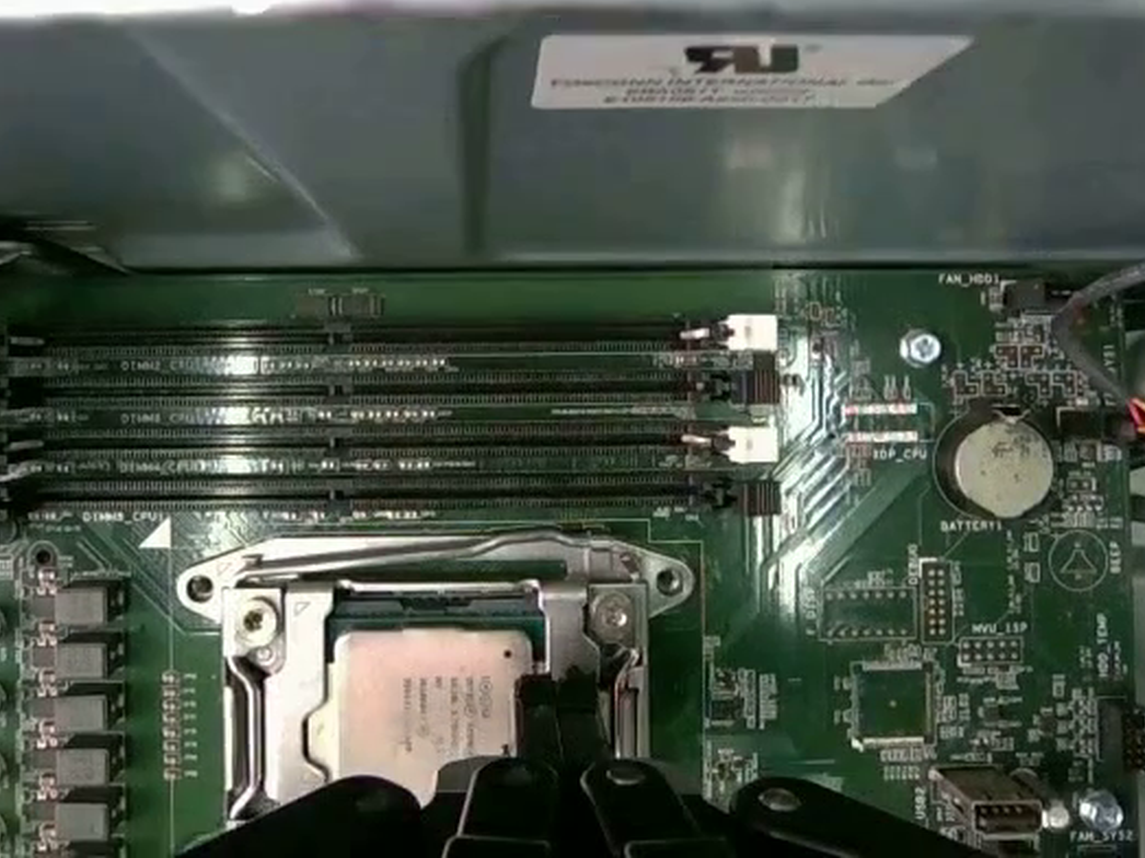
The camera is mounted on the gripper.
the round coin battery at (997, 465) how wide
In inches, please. 0.8 in
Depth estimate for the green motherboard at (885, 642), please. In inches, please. 6.9 in
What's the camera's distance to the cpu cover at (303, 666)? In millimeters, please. 167 mm
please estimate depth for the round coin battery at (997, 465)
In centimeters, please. 17.0 cm
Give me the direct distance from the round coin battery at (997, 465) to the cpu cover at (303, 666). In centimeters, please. 14.2 cm
